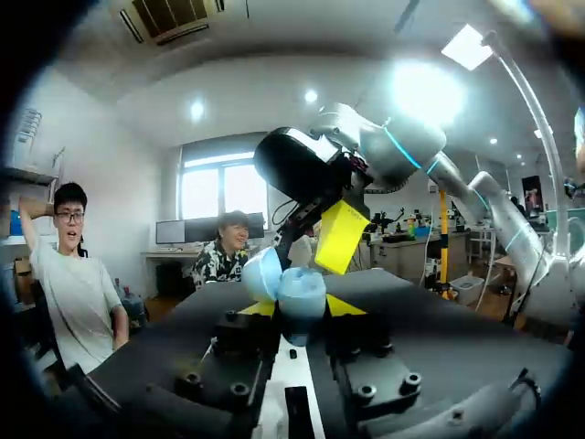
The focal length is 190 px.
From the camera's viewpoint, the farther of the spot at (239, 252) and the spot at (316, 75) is the spot at (316, 75).
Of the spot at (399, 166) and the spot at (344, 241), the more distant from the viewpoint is the spot at (399, 166).
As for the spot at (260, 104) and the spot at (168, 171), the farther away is the spot at (168, 171).
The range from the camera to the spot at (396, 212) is two hundred seventy-two centimetres.
